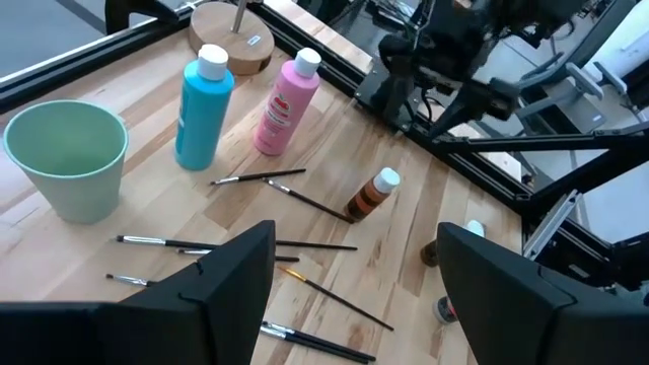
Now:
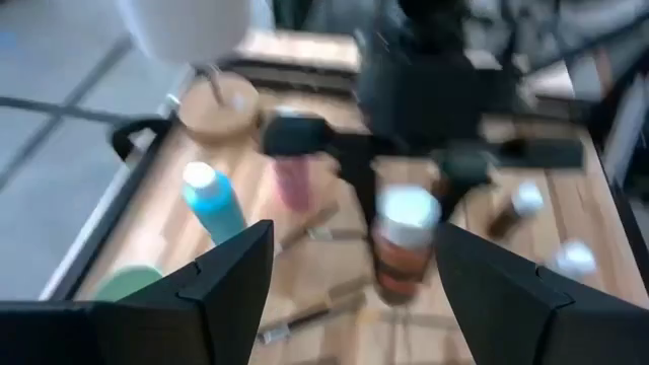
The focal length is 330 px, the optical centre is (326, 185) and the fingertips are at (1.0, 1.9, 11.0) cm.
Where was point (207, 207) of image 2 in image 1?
[203, 87]
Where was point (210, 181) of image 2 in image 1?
[222, 63]
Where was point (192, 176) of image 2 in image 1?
[205, 52]
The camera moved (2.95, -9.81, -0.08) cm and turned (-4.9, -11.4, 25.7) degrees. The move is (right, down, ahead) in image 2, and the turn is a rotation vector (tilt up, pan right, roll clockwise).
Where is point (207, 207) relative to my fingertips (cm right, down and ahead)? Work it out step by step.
In image 1: (203, 87)
Lens distortion: small
Corrected for the turn = (203, 87) rotated by (4.9, 11.4, -25.7) degrees = (235, 111)
Disparity in y = 111 - 207 = -96 px
Pixels from centre = 111 - 185 = -74 px
Depth = (focal length * move down - pixels from centre * move ahead) / disparity = (330 * (-9.81) - (-74) * (-0.08)) / (-96) = (-3237.3 - 5.92) / (-96) = -3243.22 / (-96) = 33.8 cm
Right of the camera = (x - centre x) * depth / focal length = (207 - 326) * 33.8 / 330 = -12.2 cm
Down from the camera = (y - centre y) * depth / focal length = (207 - 185) * 33.8 / 330 = 2.3 cm
From the fingertips = (right, down, depth) - fingertips = (-12.2, 2.3, 33.8) - (1.0, 1.9, 11.0) = (-13.2, 0.4, 22.8) cm
Would closing now pinch that exact spot? no
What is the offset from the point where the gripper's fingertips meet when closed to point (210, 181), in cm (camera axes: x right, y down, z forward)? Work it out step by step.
In image 1: (222, 63)
Lens distortion: small
Corrected for the turn = (222, 63) rotated by (4.9, 11.4, -25.7) degrees = (240, 81)
Disparity in y = 81 - 181 = -100 px
Pixels from centre = 81 - 185 = -104 px
Depth = (focal length * move down - pixels from centre * move ahead) / disparity = (330 * (-9.81) - (-104) * (-0.08)) / (-100) = (-3237.3 - 8.32) / (-100) = -3245.62 / (-100) = 32.5 cm
Right of the camera = (x - centre x) * depth / focal length = (210 - 326) * 32.5 / 330 = -11.4 cm
Down from the camera = (y - centre y) * depth / focal length = (181 - 185) * 32.5 / 330 = -0.4 cm
From the fingertips = (right, down, depth) - fingertips = (-11.4, -0.4, 32.5) - (1.0, 1.9, 11.0) = (-12.4, -2.3, 21.5) cm
Would closing now pinch that exact spot? no
